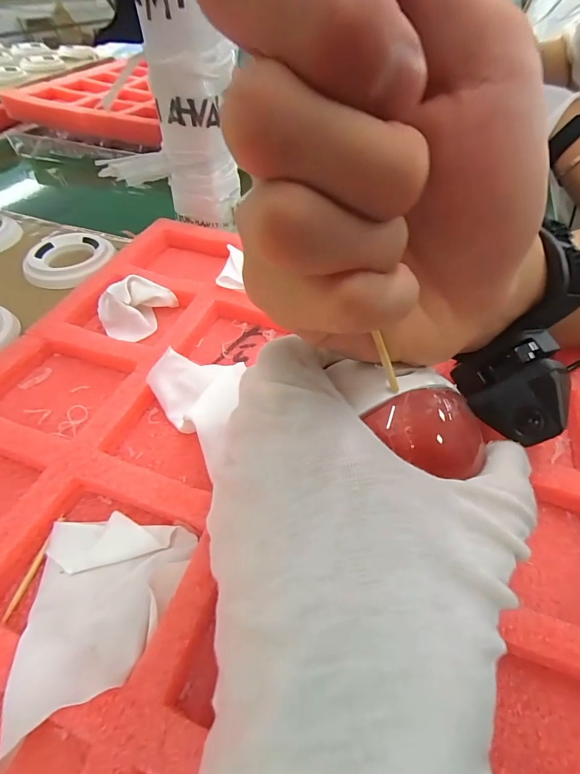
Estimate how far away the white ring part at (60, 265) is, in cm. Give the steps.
Endpoints: (32, 285), (97, 234)
True span ≈ 6.8 cm
Span in pixels = √((97 - 32)² + (285 - 234)²) = 83 px
Focal length ≈ 380 px
Depth = focal length × true span / span in pixels = 380 × 6.8 / 83 = 31.1 cm
